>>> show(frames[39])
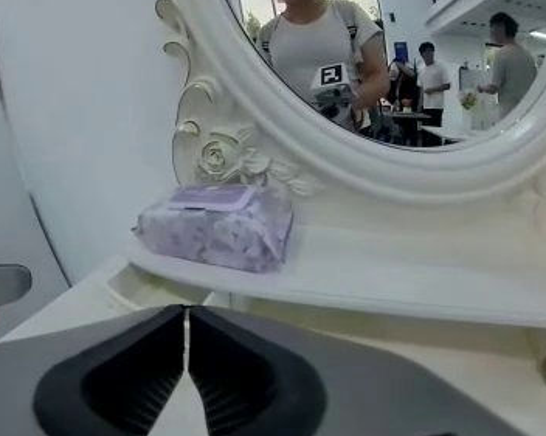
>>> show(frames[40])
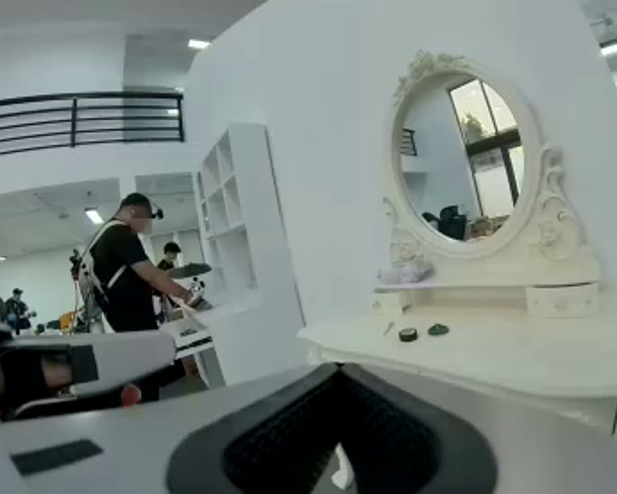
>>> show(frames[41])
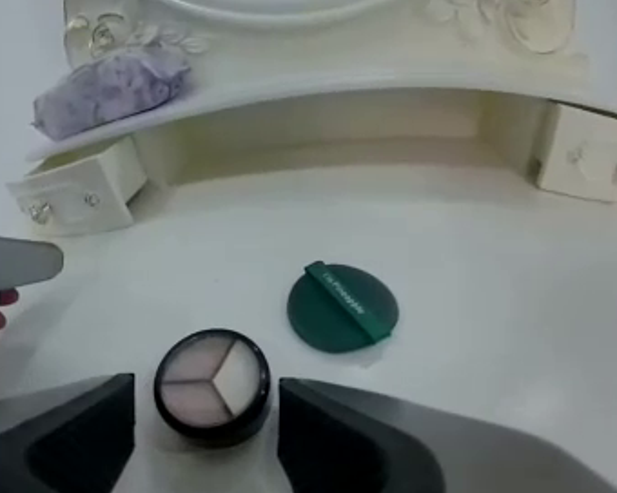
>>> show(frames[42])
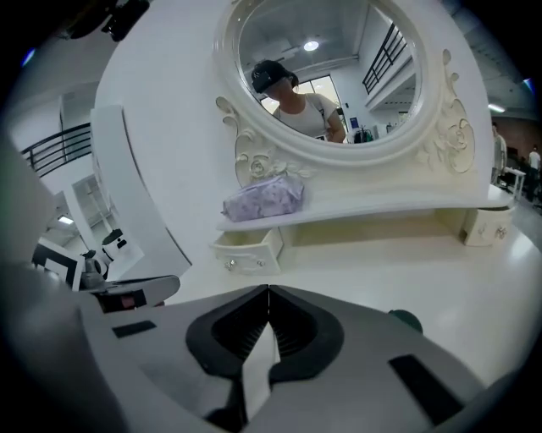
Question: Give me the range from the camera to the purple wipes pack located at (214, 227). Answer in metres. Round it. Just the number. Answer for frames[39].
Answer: 0.22

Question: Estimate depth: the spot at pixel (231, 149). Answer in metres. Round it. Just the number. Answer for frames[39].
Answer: 0.28

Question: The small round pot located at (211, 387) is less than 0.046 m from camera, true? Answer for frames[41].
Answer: No.

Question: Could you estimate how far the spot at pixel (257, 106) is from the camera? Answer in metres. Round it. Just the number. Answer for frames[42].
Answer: 0.23

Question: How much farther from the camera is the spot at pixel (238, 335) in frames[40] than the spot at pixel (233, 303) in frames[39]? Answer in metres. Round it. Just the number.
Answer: 1.24

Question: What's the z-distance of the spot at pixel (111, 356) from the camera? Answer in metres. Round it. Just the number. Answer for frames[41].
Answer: 0.12

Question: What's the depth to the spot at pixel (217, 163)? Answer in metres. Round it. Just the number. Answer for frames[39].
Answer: 0.29

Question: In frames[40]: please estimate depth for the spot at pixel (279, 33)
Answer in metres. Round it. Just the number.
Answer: 1.40

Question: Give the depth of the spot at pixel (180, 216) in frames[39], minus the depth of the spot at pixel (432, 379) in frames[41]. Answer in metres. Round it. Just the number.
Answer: 0.11

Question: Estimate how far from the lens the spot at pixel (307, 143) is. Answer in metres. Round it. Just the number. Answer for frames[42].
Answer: 0.24

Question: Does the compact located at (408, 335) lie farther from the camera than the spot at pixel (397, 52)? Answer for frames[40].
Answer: No.

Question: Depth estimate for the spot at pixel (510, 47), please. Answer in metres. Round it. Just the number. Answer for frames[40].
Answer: 0.52

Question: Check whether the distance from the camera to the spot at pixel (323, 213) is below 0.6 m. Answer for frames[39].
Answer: Yes.

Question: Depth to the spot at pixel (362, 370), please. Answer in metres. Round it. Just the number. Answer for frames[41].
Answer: 0.12

